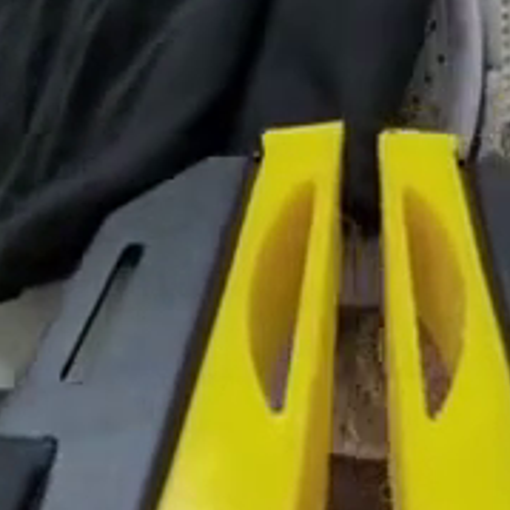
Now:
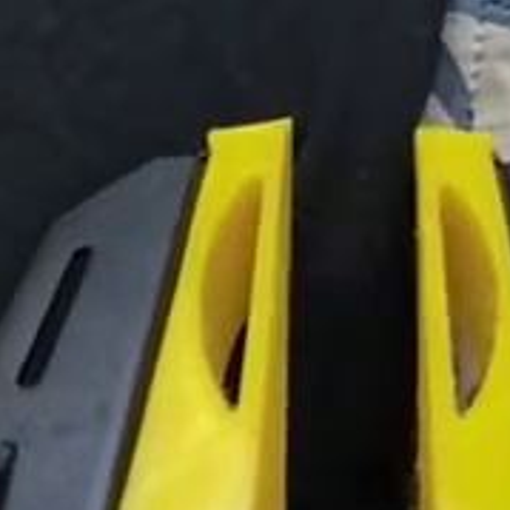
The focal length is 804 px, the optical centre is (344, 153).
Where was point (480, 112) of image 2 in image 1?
out of view
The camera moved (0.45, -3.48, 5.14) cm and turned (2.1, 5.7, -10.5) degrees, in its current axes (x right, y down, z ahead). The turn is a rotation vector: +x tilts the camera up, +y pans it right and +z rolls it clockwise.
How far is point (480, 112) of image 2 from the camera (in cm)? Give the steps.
Match in image 1: out of view, so can't triangulate
Depth ≈ 18.9 cm
